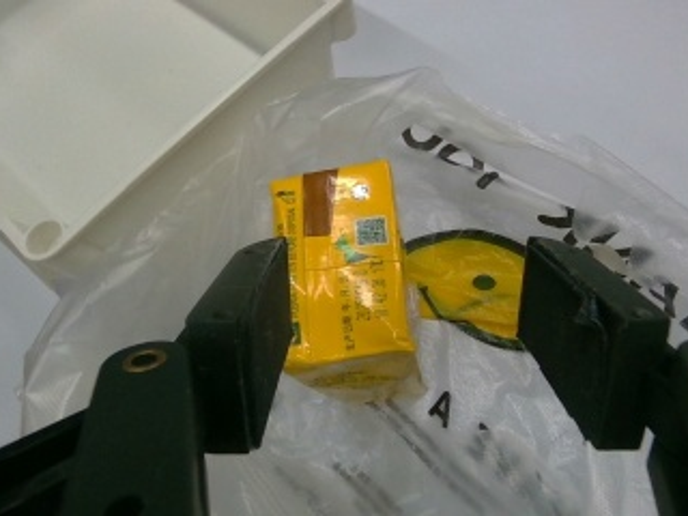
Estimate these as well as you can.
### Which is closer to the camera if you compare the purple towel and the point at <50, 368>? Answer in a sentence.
I don't see a purple towel.

### Where in the image do you see the plastic bag, and how far from the camera (in centimeters)?
<613, 194>, 18.4 cm

### Which of the point at <448, 265> and the yellow carton is the camera farther from? Answer in a sentence.
Comparing the yellow carton and the point at <448, 265>, the more distant object is the point at <448, 265>.

